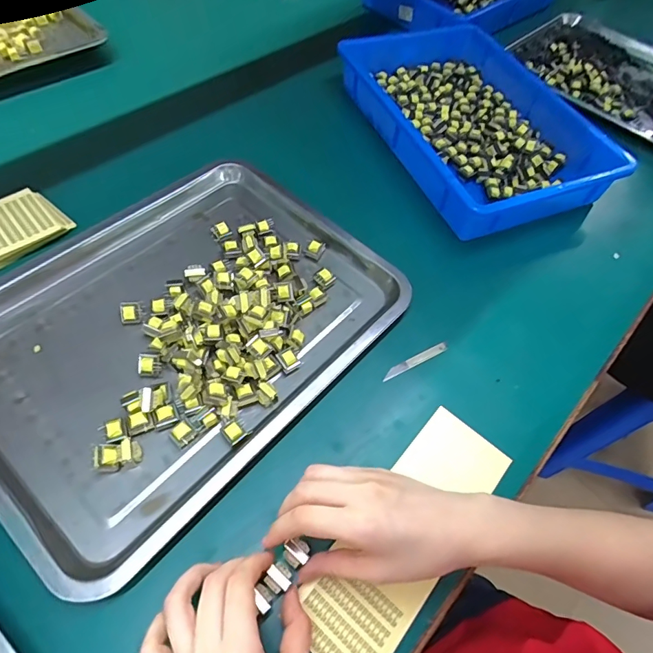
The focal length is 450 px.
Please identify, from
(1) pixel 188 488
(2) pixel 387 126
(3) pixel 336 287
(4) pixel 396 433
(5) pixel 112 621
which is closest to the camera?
(5) pixel 112 621

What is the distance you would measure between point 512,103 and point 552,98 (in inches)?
2.00

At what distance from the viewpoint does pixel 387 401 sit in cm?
41.2

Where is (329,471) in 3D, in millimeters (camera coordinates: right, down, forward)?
(2, 104, 319)

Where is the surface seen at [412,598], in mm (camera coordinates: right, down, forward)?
(63, 199, 326)

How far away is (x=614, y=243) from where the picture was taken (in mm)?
545

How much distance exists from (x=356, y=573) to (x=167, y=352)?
23.9cm

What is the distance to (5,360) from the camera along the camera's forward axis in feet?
1.30

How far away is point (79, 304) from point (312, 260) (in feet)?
0.78

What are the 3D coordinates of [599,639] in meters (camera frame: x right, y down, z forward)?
(0.264, 0.303, 0.430)

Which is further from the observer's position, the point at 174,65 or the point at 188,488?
the point at 174,65

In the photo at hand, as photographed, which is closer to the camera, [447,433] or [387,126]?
[447,433]

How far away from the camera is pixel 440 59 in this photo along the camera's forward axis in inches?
27.37

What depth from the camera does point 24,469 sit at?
1.140 feet

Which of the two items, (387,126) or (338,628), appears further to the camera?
(387,126)

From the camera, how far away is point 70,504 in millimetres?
340

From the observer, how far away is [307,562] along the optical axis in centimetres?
31.6

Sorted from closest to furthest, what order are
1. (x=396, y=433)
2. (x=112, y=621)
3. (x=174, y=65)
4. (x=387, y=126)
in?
(x=112, y=621)
(x=396, y=433)
(x=387, y=126)
(x=174, y=65)

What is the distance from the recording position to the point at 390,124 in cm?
57.0

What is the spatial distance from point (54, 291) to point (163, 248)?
0.371ft

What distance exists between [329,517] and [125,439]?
0.18m

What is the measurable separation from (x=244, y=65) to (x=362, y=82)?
0.702 feet

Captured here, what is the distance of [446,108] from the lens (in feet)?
2.06
